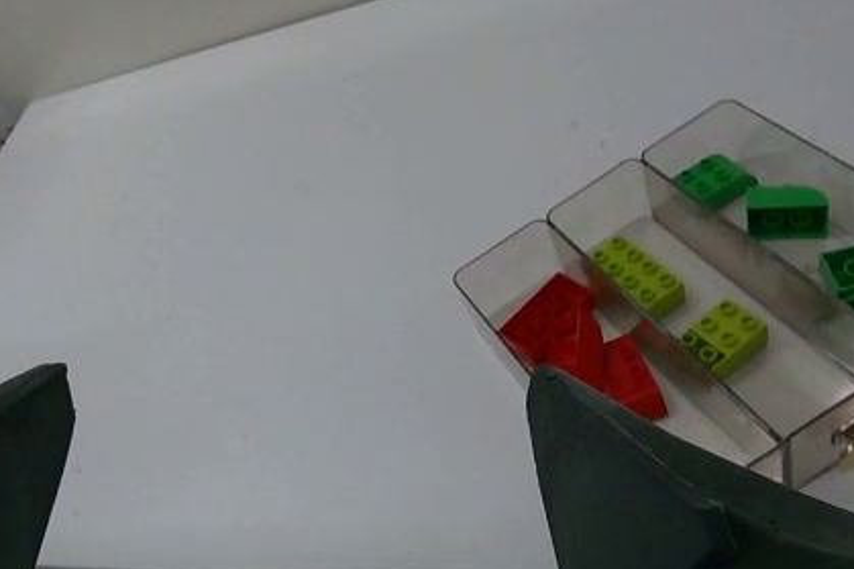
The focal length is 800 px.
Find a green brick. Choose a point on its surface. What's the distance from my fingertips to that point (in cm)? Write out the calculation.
Where the fingertips would meet: pixel (296, 384), depth ≈ 14.9 cm
Green brick: pixel (657, 288), depth ≈ 53.6 cm
Forward = object depth - fingertip depth = 53.6 - 14.9 = 38.7 cm
Right of the fingertips ≈ 22.7 cm
Down from the fingertips ≈ -1.4 cm
Straight-line distance = √(forward² + right² + down²) = √(38.7² + 22.7² + (-1.4)²) = 44.9 cm
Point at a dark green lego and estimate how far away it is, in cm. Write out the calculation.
Location: (783, 211)
Edges: (787, 186), (787, 237)
Size in the image = 237 - 186 = 51 px
Actual size ≈ 3.5 cm
Depth = focal length · actual size / size in the image = 800 · 3.5 / 51 = 54.9 cm
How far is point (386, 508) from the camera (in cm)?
54.3
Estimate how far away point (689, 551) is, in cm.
8.2
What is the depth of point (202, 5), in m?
1.032
